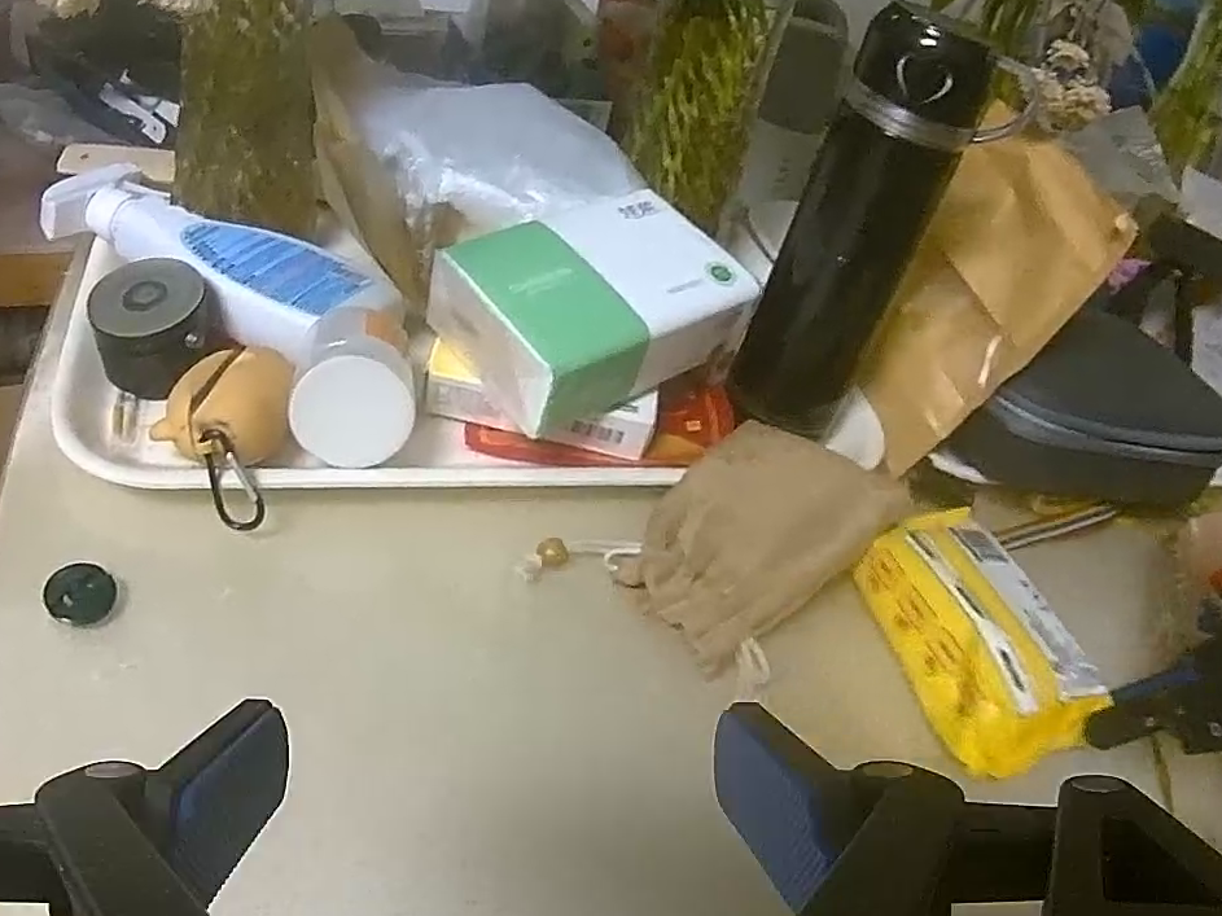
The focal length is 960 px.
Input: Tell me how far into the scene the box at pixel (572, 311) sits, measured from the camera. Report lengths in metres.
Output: Looks like 0.41 metres.
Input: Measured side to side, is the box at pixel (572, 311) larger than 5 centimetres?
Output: yes
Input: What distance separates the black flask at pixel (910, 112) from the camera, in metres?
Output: 0.36 metres, roughly.
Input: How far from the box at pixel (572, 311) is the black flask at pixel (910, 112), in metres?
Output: My estimate is 0.17 metres.
